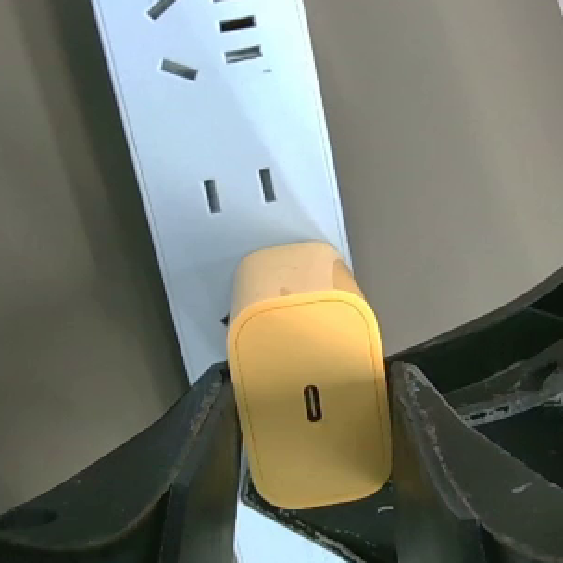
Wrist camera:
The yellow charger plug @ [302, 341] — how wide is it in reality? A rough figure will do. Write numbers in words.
Three centimetres.
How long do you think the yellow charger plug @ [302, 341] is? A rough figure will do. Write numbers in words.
Five centimetres.
